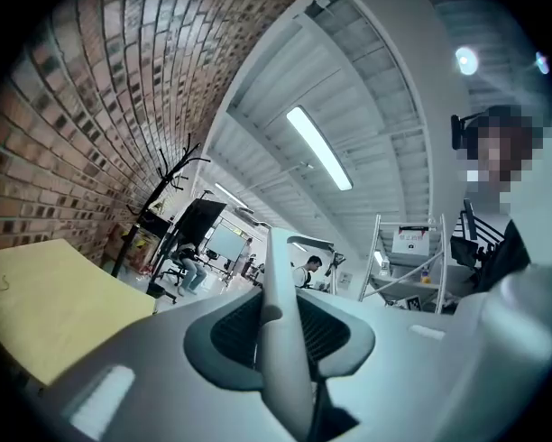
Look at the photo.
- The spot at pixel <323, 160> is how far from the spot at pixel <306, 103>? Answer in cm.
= 74
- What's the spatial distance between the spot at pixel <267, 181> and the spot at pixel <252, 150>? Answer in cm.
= 91
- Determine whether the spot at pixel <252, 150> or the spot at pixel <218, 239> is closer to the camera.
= spot at pixel <252, 150>
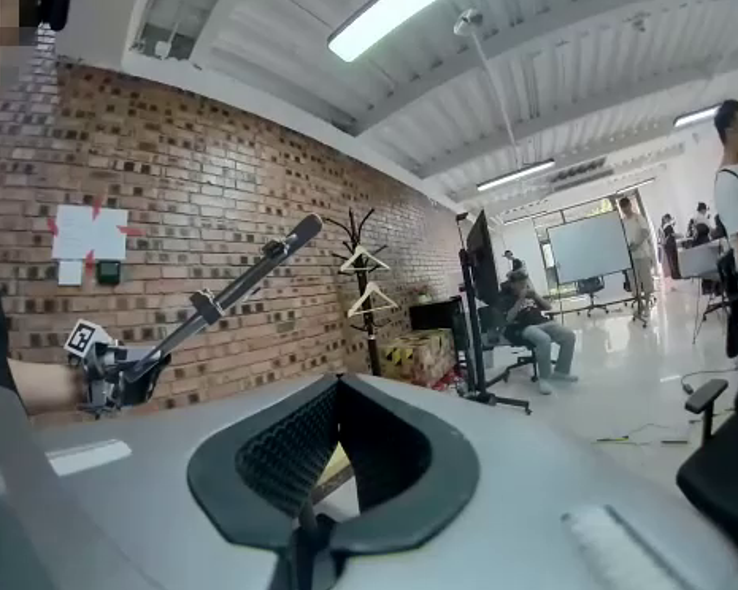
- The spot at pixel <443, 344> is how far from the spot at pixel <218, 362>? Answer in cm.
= 154
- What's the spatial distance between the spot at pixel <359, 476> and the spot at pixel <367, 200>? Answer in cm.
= 216
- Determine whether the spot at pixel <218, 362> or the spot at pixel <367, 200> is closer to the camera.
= spot at pixel <218, 362>
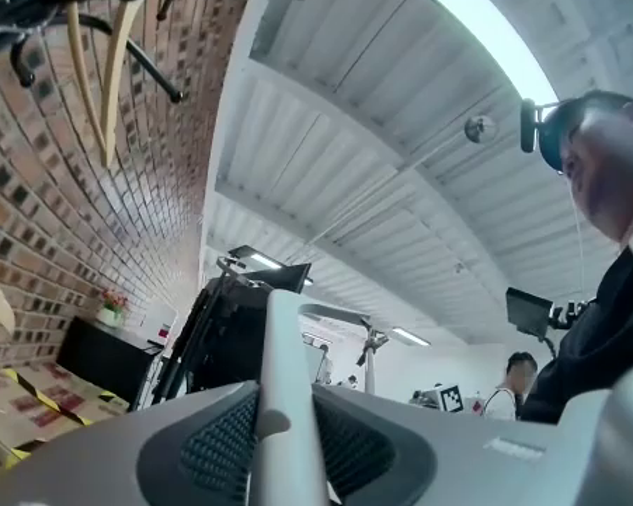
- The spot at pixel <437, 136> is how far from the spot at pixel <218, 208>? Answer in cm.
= 283
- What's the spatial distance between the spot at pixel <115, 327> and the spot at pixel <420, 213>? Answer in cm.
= 265
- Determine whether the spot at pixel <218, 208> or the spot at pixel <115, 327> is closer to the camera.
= spot at pixel <115, 327>
